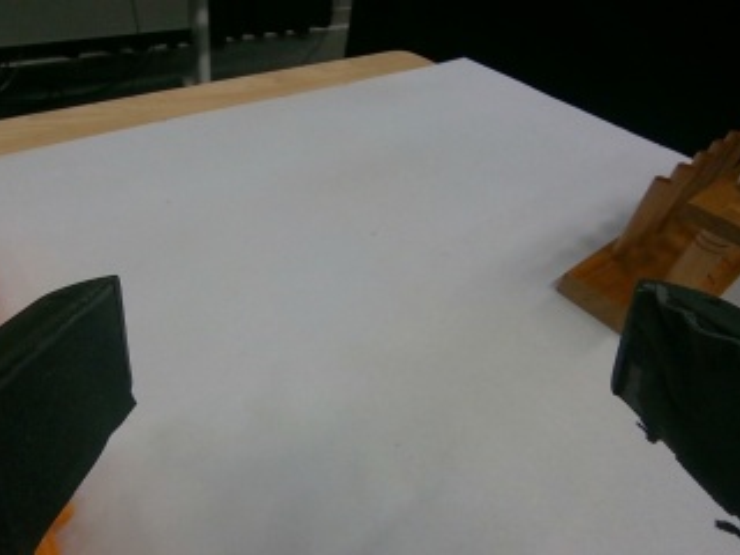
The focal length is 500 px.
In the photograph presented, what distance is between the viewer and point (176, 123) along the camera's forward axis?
1.314 ft

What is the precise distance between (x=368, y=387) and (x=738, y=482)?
18.2 cm

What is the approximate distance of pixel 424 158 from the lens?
0.42 m

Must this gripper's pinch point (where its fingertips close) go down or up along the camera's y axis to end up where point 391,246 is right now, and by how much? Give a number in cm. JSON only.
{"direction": "up", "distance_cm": 2.8}

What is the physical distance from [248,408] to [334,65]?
0.50 m

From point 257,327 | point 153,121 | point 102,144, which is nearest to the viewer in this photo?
point 257,327

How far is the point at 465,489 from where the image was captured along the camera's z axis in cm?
21.2

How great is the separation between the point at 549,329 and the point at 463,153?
20.3 cm

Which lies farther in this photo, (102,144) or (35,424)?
(102,144)

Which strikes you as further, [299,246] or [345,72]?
[345,72]

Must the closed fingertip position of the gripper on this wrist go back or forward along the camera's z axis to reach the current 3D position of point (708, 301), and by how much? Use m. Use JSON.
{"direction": "back", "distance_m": 0.037}

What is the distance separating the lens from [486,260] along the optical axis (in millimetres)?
334

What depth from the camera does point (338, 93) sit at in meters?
0.50

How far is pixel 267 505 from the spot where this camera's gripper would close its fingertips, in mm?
118

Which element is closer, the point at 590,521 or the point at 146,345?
the point at 590,521

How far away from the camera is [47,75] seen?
5.755 ft

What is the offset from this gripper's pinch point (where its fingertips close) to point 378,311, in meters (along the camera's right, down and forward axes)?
(0.005, 0.011, 0.167)

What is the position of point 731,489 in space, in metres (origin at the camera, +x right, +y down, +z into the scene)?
(0.047, 0.027, 0.069)

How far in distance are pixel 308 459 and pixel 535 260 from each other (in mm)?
210

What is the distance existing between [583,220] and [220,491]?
323mm

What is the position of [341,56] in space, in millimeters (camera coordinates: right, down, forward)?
(-140, -1040, 2358)

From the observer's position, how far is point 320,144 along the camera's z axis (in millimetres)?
414

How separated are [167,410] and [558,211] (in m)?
0.32

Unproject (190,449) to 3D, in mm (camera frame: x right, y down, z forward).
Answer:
(-74, 71, 201)

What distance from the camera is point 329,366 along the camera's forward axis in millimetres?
247

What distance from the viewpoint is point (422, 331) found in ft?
0.90

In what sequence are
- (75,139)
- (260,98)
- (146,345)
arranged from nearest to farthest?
(146,345) → (75,139) → (260,98)
